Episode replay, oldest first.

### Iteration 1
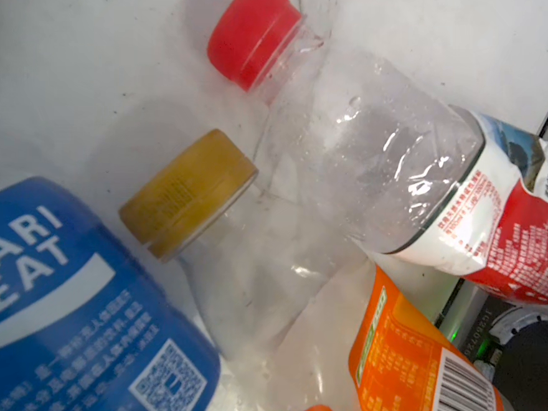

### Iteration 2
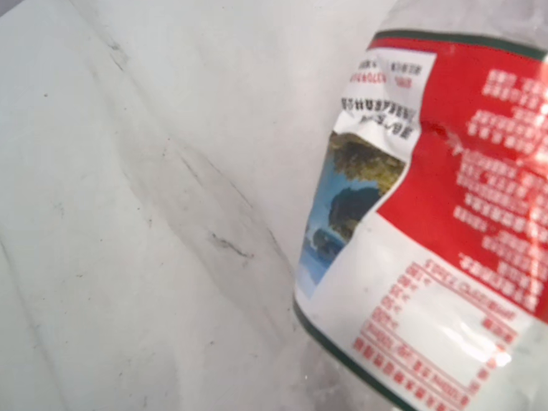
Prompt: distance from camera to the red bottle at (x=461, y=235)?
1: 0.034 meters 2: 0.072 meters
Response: 2

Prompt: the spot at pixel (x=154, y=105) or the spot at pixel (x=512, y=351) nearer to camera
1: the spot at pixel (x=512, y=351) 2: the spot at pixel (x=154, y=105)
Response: 1

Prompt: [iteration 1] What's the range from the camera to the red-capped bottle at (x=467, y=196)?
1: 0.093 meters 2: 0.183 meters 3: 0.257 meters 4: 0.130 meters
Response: 4

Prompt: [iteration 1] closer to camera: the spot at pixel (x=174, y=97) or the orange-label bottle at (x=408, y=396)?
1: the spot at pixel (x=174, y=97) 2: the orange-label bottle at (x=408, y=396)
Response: 2

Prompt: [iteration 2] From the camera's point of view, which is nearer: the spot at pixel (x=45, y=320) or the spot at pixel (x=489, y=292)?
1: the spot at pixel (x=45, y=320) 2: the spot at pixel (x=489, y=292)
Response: 2

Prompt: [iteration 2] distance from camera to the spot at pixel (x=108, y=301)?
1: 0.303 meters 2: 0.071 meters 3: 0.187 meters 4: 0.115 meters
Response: 3

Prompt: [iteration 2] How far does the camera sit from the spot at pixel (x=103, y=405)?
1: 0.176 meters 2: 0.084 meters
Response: 1

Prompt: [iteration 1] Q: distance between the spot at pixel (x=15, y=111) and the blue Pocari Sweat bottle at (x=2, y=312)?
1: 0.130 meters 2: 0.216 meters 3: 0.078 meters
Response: 3

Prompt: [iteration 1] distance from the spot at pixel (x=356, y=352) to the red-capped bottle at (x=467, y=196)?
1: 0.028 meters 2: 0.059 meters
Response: 2

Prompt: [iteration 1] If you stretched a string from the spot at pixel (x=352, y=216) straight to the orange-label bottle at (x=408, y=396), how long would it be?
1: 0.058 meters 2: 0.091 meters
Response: 1

